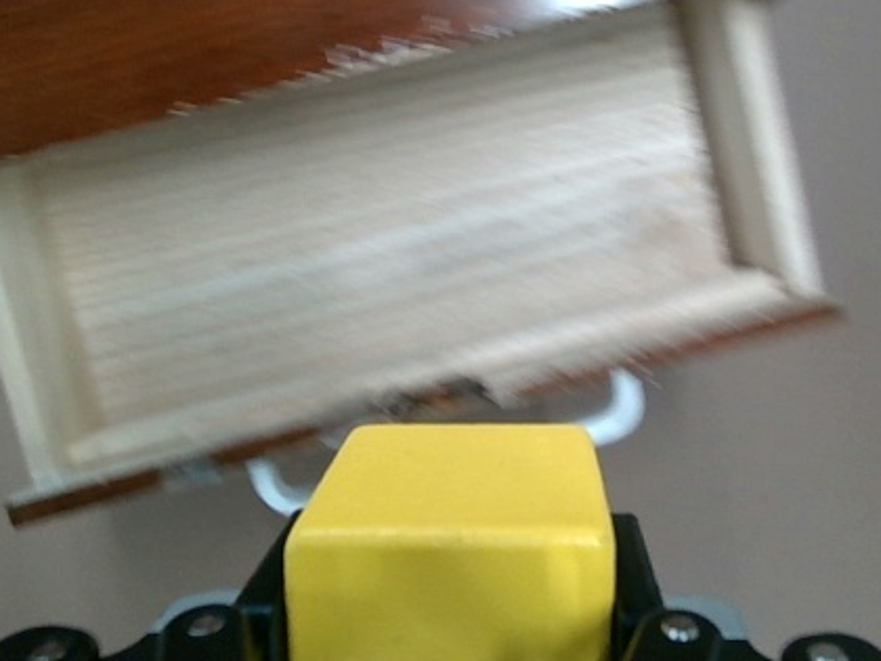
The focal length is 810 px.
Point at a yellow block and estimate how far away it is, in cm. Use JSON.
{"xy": [449, 552], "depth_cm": 12.0}
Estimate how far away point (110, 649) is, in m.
0.480
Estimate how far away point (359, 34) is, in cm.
27.6
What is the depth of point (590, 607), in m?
0.121
